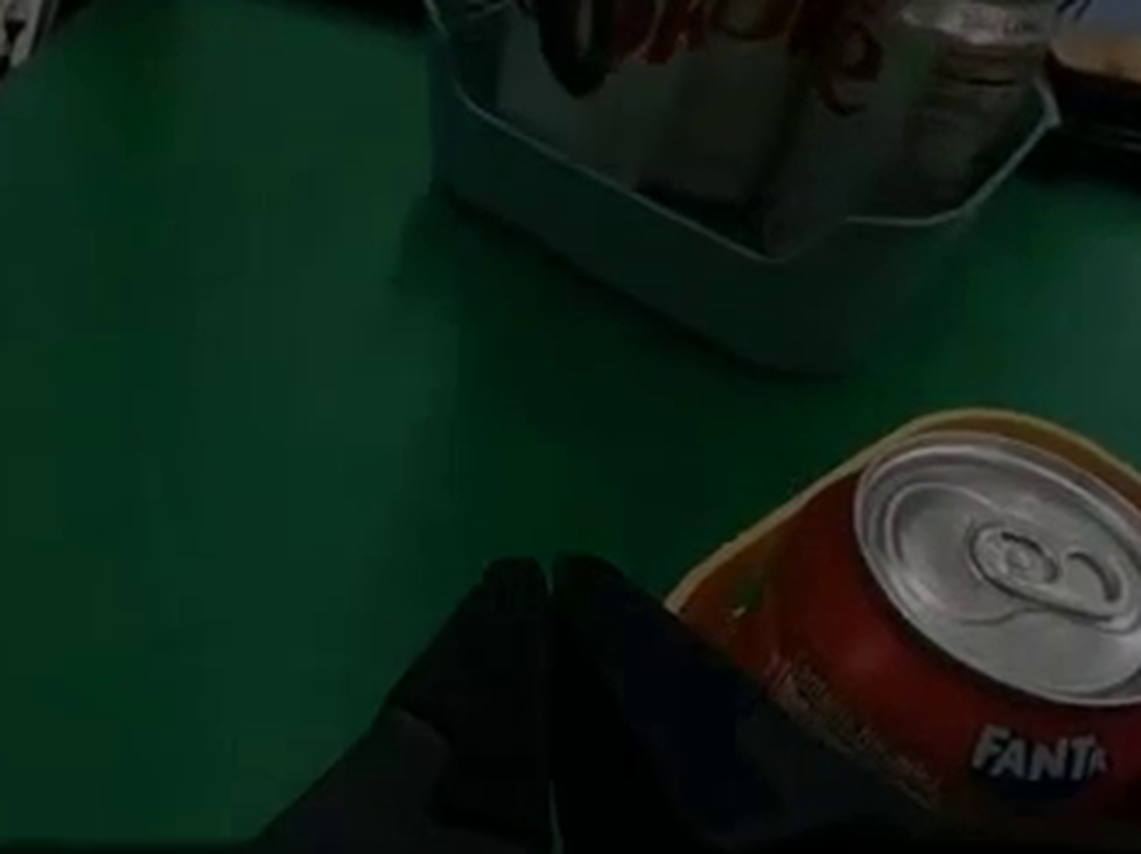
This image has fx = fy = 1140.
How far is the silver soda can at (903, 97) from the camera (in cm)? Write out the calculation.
True span ~ 6.2 cm
Edge pixels: (821, 56), (993, 142)
Span in pixels = sqrt((993 - 821)**2 + (142 - 56)**2) = 192 px
Distance from the camera = focal length * true span / span in pixels = 1140 * 6.2 / 192 = 36.8 cm
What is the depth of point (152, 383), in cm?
35.9
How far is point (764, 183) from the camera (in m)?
0.428
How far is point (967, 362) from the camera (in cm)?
41.4
